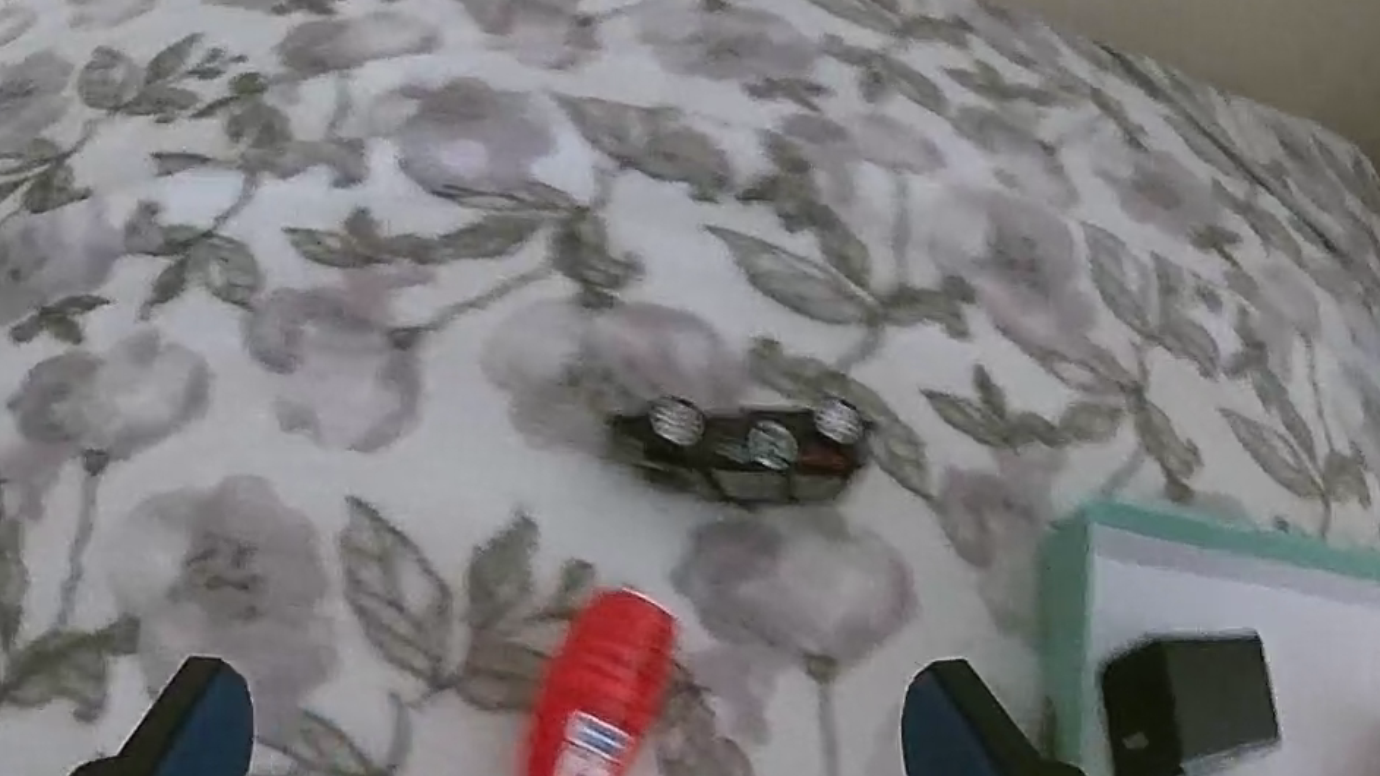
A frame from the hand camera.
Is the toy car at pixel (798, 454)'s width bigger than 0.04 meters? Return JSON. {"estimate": false}
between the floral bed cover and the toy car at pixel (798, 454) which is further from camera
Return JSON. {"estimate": "floral bed cover"}
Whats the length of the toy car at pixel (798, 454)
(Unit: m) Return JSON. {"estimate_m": 0.068}
